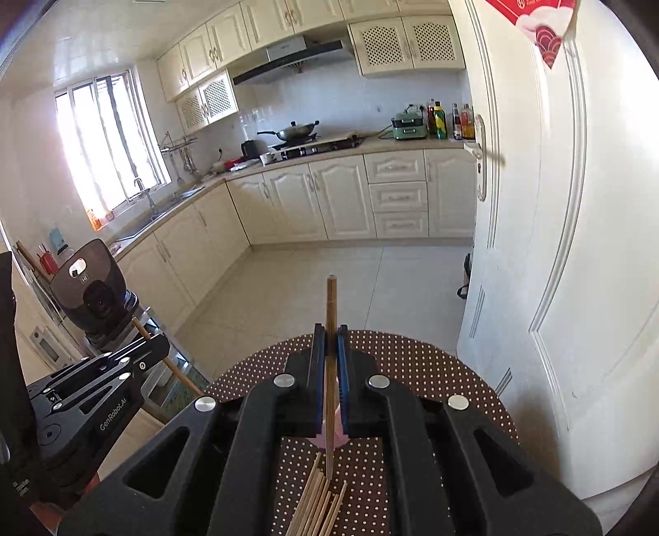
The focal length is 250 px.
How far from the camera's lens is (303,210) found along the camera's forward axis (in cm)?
190.1

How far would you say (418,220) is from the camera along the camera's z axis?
5.536 feet

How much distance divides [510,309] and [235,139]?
8.420 feet

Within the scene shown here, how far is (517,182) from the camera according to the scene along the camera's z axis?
40.3cm

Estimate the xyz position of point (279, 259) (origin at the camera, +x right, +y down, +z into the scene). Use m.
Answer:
(-0.402, -0.077, 2.055)

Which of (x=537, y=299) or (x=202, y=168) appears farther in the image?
(x=202, y=168)

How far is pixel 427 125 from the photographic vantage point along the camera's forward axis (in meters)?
1.49

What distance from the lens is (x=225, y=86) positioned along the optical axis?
1606 millimetres

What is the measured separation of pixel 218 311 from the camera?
1670mm

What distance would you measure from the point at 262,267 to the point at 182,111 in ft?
5.83

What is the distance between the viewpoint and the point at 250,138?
2130 mm

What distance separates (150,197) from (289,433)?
2.22 m

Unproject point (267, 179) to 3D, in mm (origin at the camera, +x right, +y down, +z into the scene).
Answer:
(-463, -681, 1818)

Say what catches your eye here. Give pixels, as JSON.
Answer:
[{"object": "cup", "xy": [338, 437]}, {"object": "white door", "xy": [556, 248]}]

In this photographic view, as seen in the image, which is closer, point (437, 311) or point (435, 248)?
point (437, 311)

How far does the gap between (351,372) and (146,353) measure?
14.0 cm

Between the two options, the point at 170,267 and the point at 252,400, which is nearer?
the point at 252,400

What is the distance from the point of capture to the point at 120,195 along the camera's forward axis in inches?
59.21
